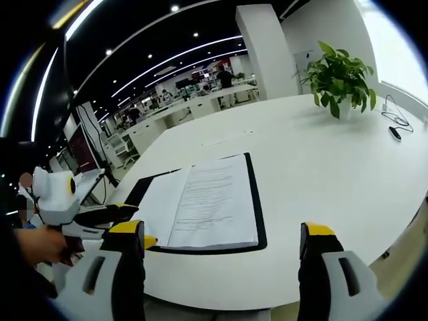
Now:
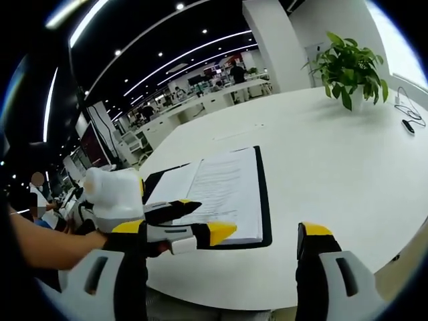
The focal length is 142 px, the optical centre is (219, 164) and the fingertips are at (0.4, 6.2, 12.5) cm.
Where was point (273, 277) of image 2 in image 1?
[270, 277]
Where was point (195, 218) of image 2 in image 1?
[190, 224]
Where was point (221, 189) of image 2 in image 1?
[214, 196]
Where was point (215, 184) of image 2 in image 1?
[207, 190]
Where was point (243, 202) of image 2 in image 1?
[236, 208]
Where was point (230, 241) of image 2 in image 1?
[226, 245]
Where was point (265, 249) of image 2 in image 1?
[260, 252]
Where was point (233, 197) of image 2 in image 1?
[227, 203]
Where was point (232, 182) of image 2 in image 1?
[224, 188]
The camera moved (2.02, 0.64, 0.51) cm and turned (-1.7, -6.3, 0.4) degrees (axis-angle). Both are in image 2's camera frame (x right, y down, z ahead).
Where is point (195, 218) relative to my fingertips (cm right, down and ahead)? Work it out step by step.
In image 1: (190, 224)
Lens distortion: too large to triangulate
Depth: about 28.6 cm
Right of the camera: about -5.2 cm
Down from the camera: about 11.7 cm
From the fingertips = (right, down, depth) - fingertips = (-5.2, 11.7, 28.6) - (0.4, 6.2, 12.5) = (-5.6, 5.5, 16.1) cm
If I closed now, would that point be between the fingertips? no
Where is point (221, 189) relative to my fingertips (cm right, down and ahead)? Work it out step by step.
In image 1: (214, 196)
Lens distortion: small
With the camera's turn undone = (214, 196) rotated by (1.7, 6.3, -0.4) degrees = (230, 192)
Shift in x = 230 - 221 = 9 px, too small to triangulate
Depth: about 33.4 cm
Right of the camera: about 0.5 cm
Down from the camera: about 6.1 cm
From the fingertips = (right, down, depth) - fingertips = (0.5, 6.1, 33.4) - (0.4, 6.2, 12.5) = (0.1, -0.1, 20.9) cm
If I closed now, would that point be between the fingertips? no
